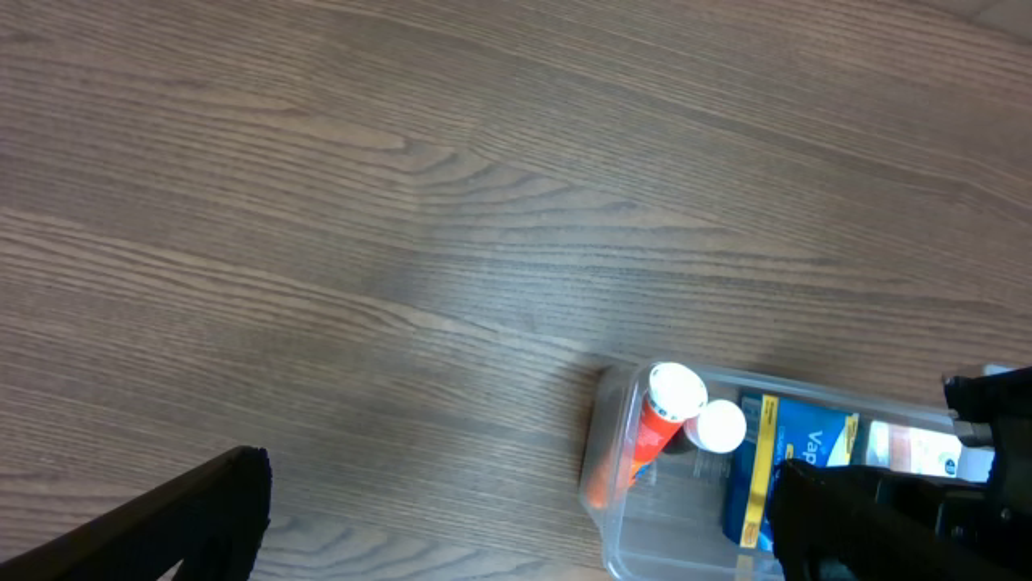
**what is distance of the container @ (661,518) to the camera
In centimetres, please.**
40.4 cm

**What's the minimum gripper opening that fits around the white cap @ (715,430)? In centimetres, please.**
3.2 cm

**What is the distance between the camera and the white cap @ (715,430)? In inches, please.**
11.6 in

